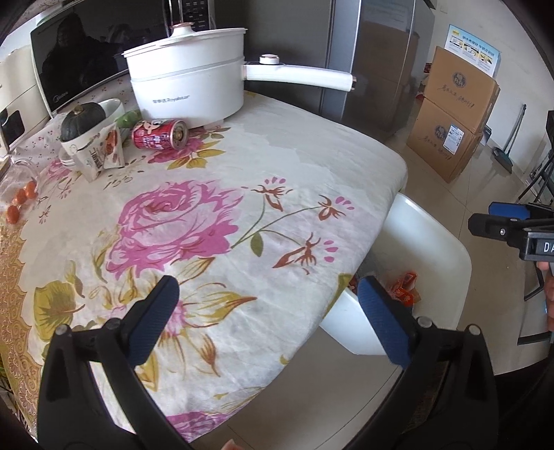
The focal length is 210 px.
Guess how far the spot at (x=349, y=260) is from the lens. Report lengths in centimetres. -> It's 19.5 centimetres away.
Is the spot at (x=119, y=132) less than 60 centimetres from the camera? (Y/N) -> Y
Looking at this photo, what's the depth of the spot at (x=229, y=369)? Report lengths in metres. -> I'd say 0.135 metres.
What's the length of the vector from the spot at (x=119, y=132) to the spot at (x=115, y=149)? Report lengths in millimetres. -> About 34 millimetres apart.
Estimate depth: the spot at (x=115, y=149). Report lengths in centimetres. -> About 26.9 centimetres from the camera.
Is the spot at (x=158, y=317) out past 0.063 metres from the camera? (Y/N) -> Y
